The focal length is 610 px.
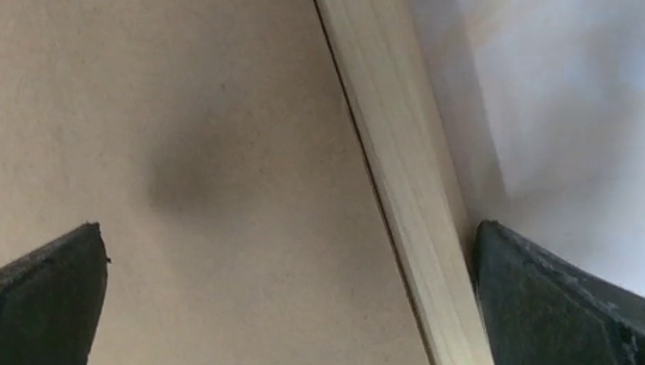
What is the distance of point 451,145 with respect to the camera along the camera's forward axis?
0.481ft

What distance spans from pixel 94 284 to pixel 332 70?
0.07 meters

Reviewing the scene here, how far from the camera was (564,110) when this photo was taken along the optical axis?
0.442 ft

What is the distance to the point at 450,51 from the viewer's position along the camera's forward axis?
136mm

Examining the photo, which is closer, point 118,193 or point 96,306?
point 96,306

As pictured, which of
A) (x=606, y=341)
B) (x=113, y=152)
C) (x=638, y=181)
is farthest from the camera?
(x=113, y=152)

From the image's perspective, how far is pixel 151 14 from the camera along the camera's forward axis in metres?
0.14

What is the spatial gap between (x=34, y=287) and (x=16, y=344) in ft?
0.04

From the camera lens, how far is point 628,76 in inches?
5.03

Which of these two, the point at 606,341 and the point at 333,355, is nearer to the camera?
the point at 606,341

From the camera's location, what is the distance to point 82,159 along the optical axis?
0.17 m

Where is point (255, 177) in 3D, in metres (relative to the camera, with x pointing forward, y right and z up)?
(0.155, -0.017, 0.001)

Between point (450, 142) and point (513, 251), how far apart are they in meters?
0.03

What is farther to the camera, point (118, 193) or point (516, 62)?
point (118, 193)

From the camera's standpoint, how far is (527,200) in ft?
0.48

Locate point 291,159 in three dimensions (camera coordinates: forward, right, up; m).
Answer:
(0.150, -0.008, 0.006)

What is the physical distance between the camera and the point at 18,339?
0.10m

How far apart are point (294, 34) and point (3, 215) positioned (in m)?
0.11

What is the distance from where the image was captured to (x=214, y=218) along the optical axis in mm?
163

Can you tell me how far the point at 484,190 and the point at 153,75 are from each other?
8.6cm

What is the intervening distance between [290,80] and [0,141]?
3.65 inches

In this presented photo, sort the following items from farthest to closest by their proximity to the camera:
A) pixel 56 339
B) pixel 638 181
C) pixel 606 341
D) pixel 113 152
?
pixel 113 152 > pixel 638 181 > pixel 56 339 > pixel 606 341

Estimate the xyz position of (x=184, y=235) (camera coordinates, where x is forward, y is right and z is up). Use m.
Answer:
(0.168, -0.038, -0.014)
